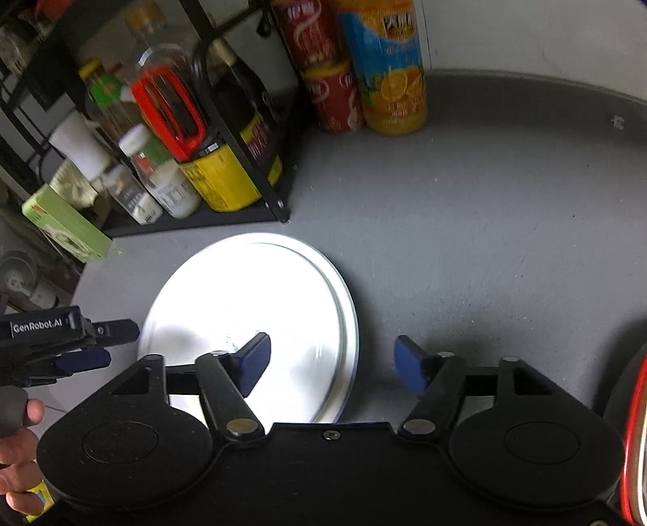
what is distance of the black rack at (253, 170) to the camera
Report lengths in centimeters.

Around 25.1 centimeters.

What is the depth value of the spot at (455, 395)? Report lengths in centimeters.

Estimated at 6.8 centimeters.

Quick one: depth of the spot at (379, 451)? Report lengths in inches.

Depth: 2.0 inches.

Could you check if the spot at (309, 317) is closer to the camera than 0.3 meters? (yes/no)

yes

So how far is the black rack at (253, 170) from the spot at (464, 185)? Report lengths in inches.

Around 8.1 inches.

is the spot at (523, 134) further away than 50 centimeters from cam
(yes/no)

no

